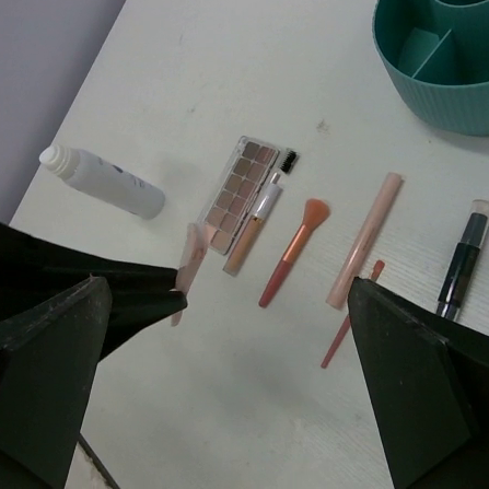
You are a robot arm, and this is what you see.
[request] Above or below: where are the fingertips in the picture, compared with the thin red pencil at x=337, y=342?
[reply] Above
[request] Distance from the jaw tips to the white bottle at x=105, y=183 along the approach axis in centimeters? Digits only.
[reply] 26.3
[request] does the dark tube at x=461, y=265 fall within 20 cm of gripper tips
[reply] No
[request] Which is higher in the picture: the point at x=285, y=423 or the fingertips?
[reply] The fingertips
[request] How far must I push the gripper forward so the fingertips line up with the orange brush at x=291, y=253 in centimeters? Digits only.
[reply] 17.2
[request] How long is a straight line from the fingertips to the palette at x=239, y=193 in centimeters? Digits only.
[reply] 33.4
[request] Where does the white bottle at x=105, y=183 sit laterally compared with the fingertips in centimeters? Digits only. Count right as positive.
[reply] -13.6
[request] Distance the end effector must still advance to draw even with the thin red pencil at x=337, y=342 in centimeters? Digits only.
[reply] 8.6
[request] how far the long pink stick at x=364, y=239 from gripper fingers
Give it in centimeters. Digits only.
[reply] 26.1
